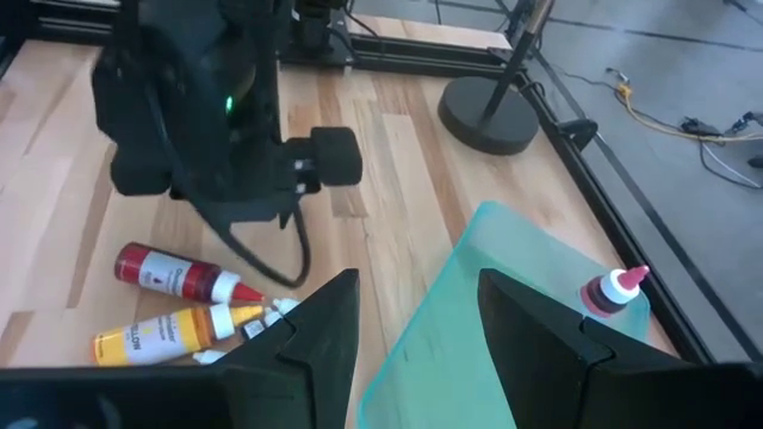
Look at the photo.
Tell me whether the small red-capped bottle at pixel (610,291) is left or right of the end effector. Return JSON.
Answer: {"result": "right"}
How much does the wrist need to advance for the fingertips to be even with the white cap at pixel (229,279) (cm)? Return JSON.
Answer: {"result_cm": 19.3}
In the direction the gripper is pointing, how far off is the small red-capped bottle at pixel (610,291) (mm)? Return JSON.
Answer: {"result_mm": 194}
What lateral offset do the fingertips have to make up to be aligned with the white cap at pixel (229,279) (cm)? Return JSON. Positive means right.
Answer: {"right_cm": -14.1}
